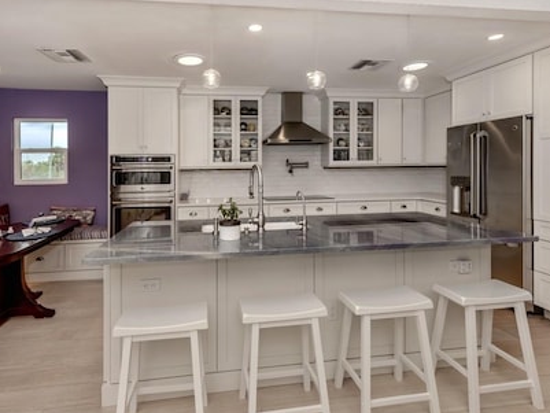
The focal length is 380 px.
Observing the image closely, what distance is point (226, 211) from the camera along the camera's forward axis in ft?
7.45

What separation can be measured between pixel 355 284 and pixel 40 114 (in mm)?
4483

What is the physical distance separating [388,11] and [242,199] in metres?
3.21

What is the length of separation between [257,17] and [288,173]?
2967mm

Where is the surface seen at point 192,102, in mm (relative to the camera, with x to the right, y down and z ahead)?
(-1054, -1339, 4724)

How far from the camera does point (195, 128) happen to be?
4745 millimetres

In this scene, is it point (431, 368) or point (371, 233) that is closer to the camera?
point (431, 368)

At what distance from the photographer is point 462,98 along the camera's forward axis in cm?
415

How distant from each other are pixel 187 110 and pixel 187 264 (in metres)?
2.99

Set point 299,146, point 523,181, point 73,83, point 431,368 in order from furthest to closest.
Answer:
point 299,146 > point 73,83 > point 523,181 > point 431,368

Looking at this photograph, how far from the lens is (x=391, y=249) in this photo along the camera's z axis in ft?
6.87

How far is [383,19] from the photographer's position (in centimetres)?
269

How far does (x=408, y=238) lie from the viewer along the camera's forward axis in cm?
228

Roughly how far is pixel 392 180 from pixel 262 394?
4110 millimetres

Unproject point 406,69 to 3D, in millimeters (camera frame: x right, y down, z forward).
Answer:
(988, -1042, 2826)

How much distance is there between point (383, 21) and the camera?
8.89ft

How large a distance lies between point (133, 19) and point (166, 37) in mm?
388

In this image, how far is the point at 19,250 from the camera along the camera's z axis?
2.98 m

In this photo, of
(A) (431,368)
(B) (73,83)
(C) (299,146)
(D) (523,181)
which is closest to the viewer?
(A) (431,368)

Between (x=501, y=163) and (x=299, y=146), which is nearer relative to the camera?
(x=501, y=163)

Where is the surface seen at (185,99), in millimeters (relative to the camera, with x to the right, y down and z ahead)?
(-1139, -1372, 4710)

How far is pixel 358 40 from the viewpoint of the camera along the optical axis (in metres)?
3.11

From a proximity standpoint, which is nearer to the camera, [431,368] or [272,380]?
[431,368]
